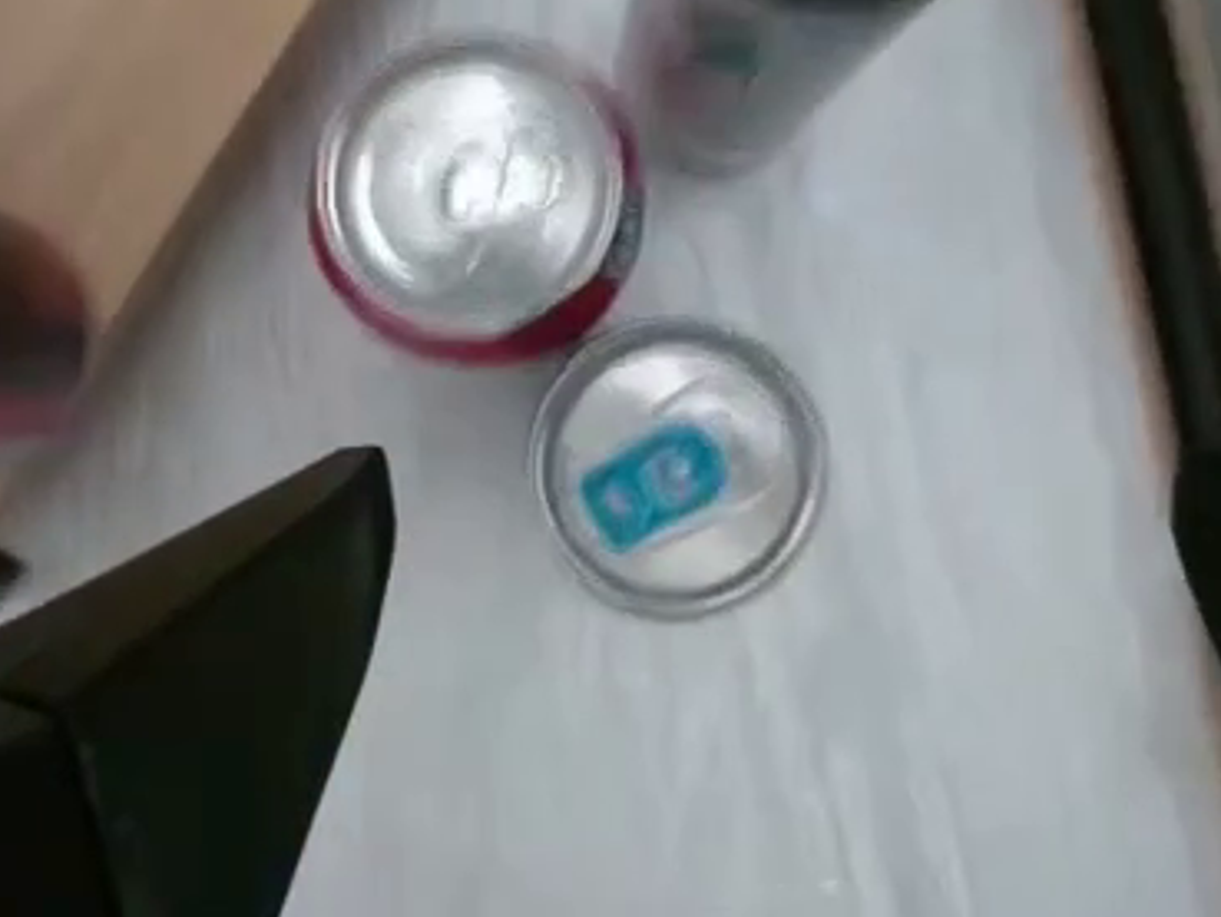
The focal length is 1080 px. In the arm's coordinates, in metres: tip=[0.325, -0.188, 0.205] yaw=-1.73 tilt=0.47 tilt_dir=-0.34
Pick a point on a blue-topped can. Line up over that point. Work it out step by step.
Blue-topped can: pixel (679, 468)
Going straight down, the gripper lands at: (698, 482)
Gap right in the picture ≈ -0.003 m
Gap up in the picture ≈ 0.002 m
Picture right, in the arm's axes = (cos(yaw), sin(yaw)) = (cos(-1.73), sin(-1.73)) = (-0.159, -0.987)
Picture up, in the arm's axes = (-sin(yaw), cos(yaw)) = (0.987, -0.159)
Move = gap right * picture right + gap up * picture up = -0.003 * (-0.159, -0.987) + 0.002 * (0.987, -0.159) = (0.002, 0.003) m
Target = tip + move = (0.325, -0.188) + (0.002, 0.003) = (0.327, -0.185) m
Length of the move = sqrt(0.002^2 + 0.003^2) = 0.004 m
Lined up to begin with (within 0.02 m)? 0.004 < 0.02, so yes
